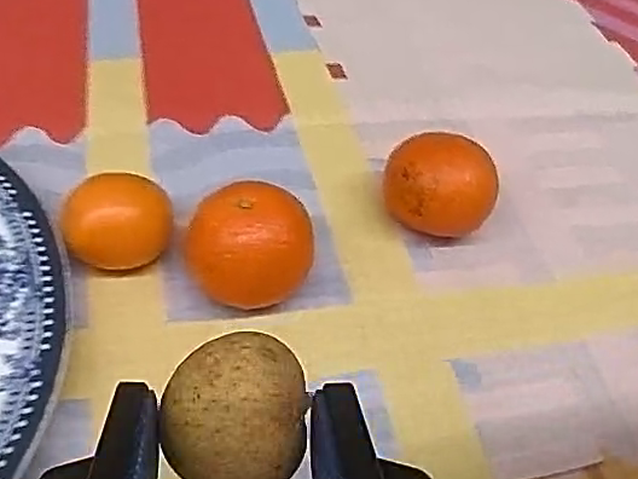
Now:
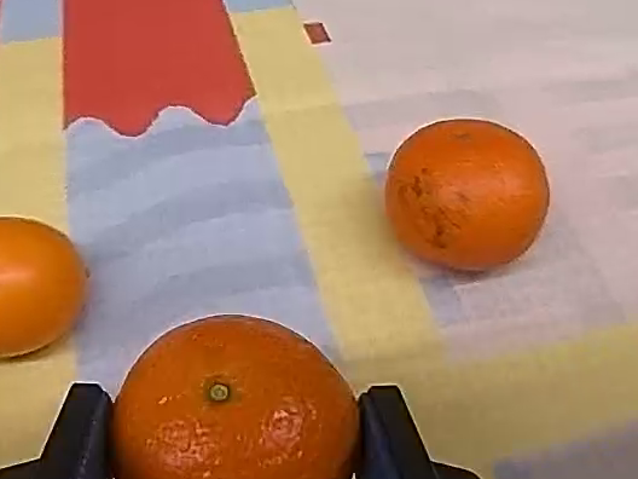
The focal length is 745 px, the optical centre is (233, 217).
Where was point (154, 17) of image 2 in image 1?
[211, 50]
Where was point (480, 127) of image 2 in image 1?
[453, 138]
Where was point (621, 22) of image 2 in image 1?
[576, 76]
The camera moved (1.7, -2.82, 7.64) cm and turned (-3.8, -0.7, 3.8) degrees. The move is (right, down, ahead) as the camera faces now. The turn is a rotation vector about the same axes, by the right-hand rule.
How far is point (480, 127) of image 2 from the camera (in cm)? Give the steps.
Match in image 1: (453, 138)
Lens distortion: too large to triangulate
Depth ≈ 17.5 cm
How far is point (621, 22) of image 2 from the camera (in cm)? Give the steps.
Match in image 1: (576, 76)
Lens distortion: too large to triangulate
Depth ≈ 27.2 cm
